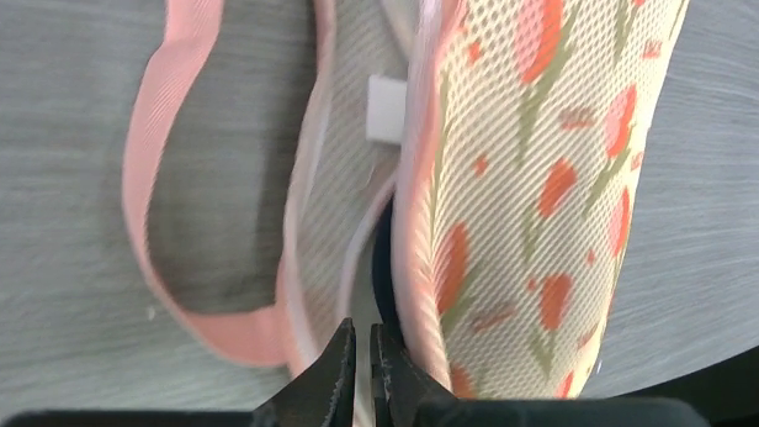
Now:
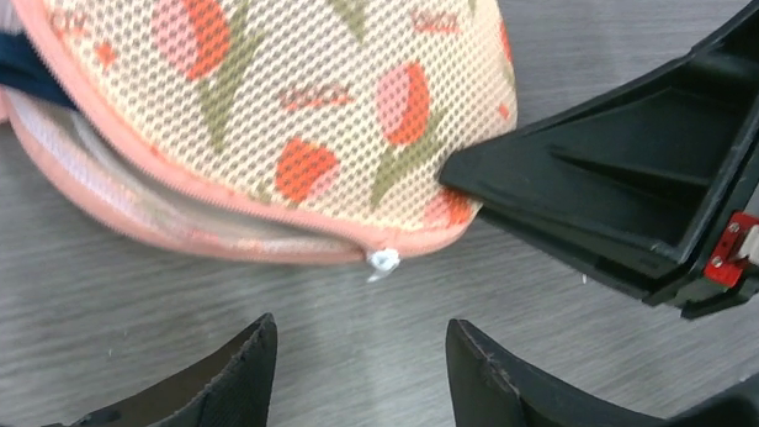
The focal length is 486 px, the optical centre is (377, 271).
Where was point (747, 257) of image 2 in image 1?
out of view
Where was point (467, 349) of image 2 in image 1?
on the gripper
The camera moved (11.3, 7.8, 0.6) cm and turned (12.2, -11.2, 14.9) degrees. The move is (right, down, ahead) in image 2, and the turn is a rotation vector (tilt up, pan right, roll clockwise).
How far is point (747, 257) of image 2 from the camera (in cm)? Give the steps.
Match in image 1: out of view, so can't triangulate
Depth by eye ≈ 11.9 cm
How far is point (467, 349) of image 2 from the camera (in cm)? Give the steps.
Match in image 1: it moves with the camera, so can't triangulate
Depth by eye ≈ 12.1 cm
